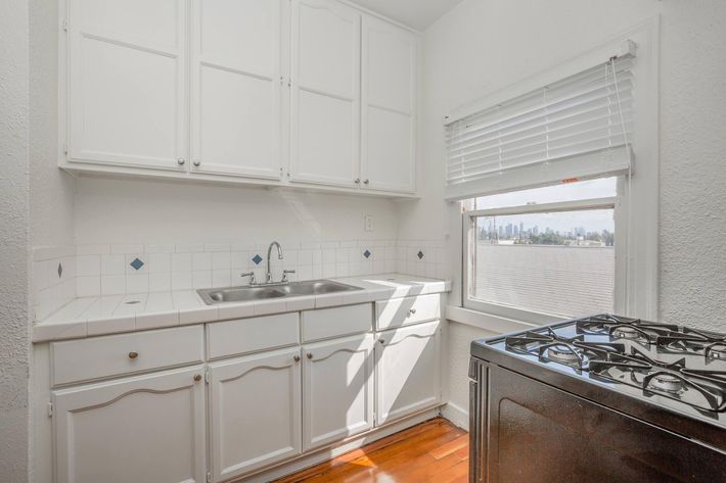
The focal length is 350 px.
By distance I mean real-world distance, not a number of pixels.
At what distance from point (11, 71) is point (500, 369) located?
1795 mm

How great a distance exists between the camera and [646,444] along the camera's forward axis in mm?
637

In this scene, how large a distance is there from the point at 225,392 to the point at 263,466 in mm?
423

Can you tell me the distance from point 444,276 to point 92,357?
74.6 inches

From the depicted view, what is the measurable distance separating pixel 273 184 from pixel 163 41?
2.71ft

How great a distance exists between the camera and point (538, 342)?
0.97 m

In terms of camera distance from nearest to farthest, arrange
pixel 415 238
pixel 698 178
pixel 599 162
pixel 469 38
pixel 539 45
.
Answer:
pixel 698 178, pixel 599 162, pixel 539 45, pixel 469 38, pixel 415 238

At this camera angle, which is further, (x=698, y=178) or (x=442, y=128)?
(x=442, y=128)

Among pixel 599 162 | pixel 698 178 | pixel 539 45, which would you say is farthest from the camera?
pixel 539 45

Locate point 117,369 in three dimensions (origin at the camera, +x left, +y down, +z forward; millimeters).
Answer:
(946, 492, 1328)

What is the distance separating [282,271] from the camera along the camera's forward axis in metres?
2.28

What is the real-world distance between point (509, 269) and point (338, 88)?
150 centimetres

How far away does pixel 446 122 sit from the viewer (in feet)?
7.44

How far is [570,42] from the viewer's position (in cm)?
164

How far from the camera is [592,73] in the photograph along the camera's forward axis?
1536 millimetres

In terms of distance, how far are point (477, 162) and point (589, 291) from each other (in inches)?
36.6

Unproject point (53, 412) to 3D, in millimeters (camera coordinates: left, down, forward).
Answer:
(1115, 616, 1244)

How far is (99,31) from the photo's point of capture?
59.2 inches

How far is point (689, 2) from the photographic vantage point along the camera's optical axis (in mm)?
1266

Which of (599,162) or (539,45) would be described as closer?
(599,162)

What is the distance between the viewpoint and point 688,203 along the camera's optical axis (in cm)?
126

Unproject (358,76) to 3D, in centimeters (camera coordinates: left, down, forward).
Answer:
(3, -106, 221)

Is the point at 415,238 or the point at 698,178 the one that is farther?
the point at 415,238
